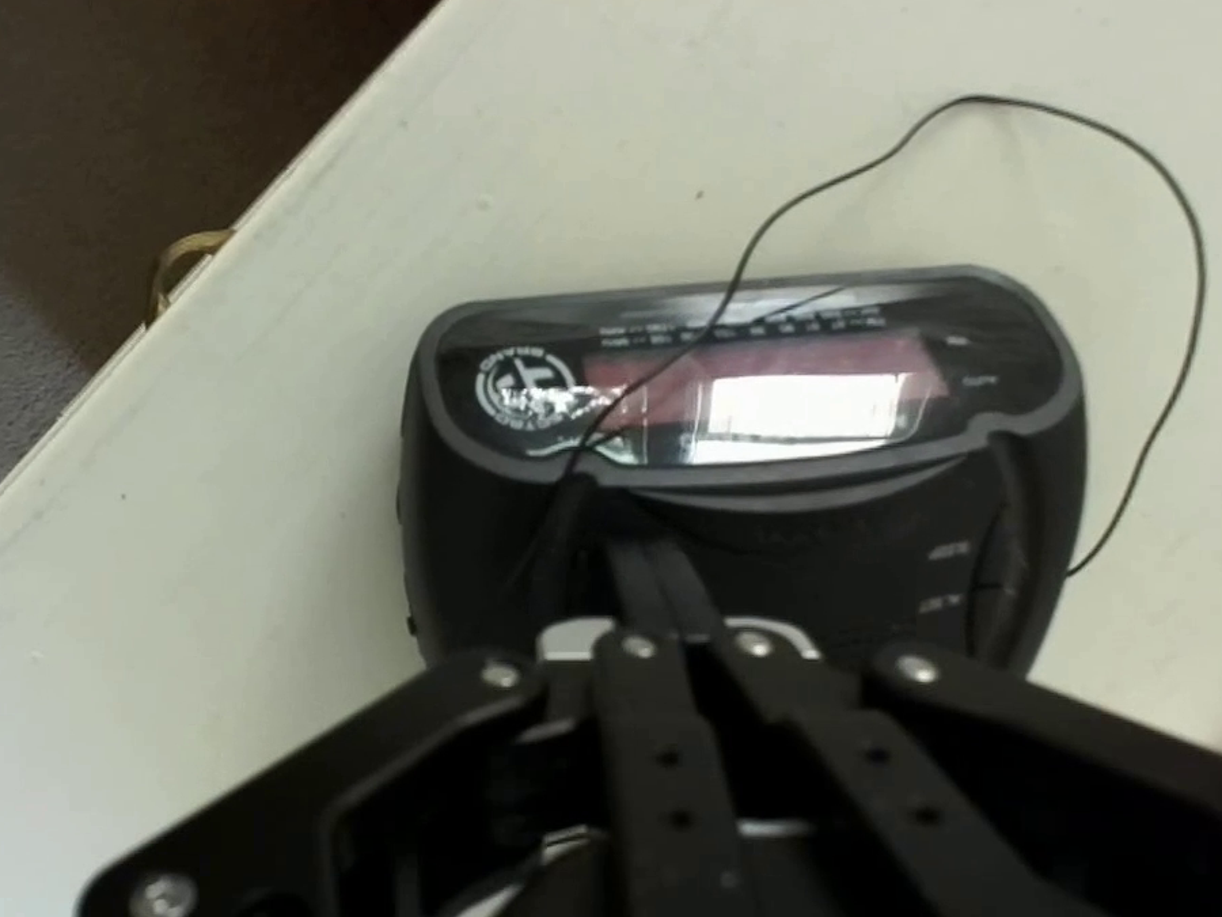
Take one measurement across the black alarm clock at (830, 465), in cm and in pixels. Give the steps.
Actual span ~ 13.5 cm
Endpoints: (402, 457), (1083, 471)
Span in the image = sqrt((1083 - 402)**2 + (471 - 457)**2) = 681 px
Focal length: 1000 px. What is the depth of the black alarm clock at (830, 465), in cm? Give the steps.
Distance from the camera = focal length * actual span / span in the image = 1000 * 13.5 / 681 = 19.8 cm
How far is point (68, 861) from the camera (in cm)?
23.3
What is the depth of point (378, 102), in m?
0.190
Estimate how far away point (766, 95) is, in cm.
20.3
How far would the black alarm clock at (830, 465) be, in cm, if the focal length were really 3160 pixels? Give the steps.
Distance from the camera = focal length * actual span / span in the image = 3160 * 13.5 / 681 = 62.6 cm
